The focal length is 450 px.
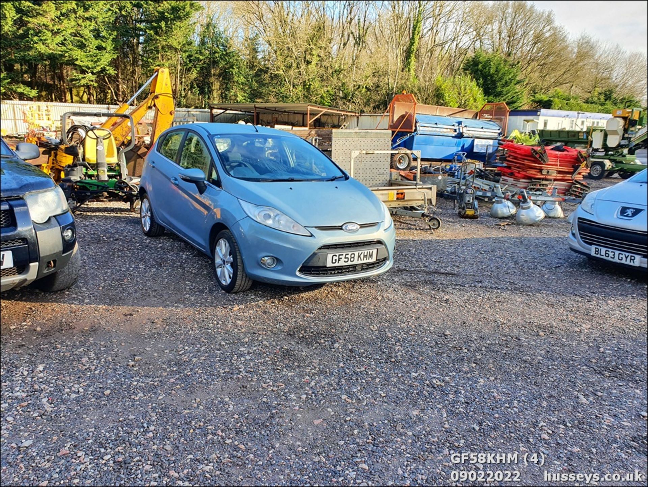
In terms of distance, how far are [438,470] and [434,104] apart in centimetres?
2670

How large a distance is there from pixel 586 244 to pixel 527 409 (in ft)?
9.61

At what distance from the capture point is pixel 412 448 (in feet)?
7.66

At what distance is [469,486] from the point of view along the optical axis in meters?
2.07

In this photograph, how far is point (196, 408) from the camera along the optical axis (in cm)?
262

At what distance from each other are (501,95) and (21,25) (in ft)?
96.0

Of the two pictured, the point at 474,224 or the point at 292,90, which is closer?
the point at 474,224

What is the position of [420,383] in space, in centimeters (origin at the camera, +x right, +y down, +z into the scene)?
(63, 91, 295)

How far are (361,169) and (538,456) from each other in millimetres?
6143

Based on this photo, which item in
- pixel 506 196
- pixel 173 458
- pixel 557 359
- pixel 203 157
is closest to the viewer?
pixel 173 458

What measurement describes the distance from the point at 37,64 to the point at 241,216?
2851cm

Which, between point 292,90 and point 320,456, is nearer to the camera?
point 320,456

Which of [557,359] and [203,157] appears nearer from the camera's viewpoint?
[557,359]

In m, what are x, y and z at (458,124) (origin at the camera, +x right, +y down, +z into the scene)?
(4.73, -4.17, 15.90)

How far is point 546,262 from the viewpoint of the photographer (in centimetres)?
572

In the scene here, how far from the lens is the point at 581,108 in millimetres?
33562

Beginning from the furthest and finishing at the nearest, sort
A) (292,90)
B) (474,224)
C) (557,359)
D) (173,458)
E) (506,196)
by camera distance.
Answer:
(292,90) > (506,196) > (474,224) > (557,359) > (173,458)

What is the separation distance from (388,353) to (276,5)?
2787 centimetres

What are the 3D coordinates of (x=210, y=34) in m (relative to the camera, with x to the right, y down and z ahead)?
(-7.24, -13.28, 28.81)

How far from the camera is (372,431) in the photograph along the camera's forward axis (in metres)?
2.48

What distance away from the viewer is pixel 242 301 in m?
4.21

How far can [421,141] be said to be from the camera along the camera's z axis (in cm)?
1478

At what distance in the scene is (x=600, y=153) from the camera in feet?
54.2
